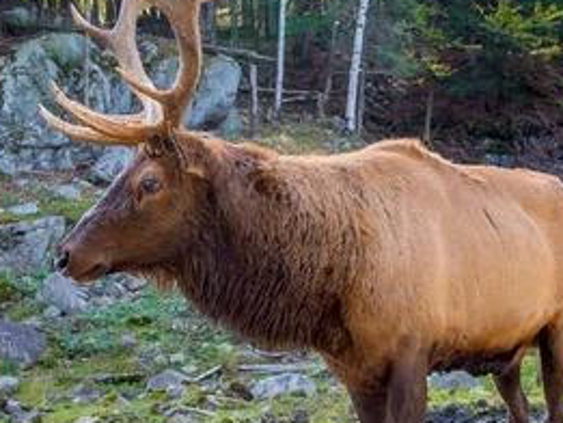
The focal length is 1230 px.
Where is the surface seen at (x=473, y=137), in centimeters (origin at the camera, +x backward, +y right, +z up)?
(-3399, 535, 208)

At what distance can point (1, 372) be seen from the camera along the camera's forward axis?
15.8 metres

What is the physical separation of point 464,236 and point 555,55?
29.4 m

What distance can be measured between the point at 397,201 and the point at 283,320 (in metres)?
0.91

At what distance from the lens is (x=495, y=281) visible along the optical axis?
673 cm

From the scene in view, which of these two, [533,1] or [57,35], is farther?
[533,1]

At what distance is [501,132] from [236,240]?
2839 centimetres

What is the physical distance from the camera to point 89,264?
20.6 ft

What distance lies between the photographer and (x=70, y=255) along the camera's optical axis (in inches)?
246

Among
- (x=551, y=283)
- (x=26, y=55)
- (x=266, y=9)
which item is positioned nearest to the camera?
(x=551, y=283)

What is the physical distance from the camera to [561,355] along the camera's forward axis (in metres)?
7.41

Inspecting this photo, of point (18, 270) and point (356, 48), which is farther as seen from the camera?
point (356, 48)

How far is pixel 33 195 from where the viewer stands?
23.1m

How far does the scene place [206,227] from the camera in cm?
634

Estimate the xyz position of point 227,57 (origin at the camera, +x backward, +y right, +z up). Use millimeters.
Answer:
(-30138, -1292, 3735)

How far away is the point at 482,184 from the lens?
23.6ft

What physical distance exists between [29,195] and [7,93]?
3.78 metres

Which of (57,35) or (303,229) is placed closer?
(303,229)

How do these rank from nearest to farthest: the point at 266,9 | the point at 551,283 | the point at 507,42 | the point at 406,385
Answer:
1. the point at 406,385
2. the point at 551,283
3. the point at 507,42
4. the point at 266,9

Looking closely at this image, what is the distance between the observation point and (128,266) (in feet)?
20.9

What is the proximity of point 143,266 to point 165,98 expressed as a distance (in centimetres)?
87

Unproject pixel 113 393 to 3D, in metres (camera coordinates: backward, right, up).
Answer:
(-14.35, -1.95, -2.12)

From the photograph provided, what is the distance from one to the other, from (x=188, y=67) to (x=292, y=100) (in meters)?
27.6
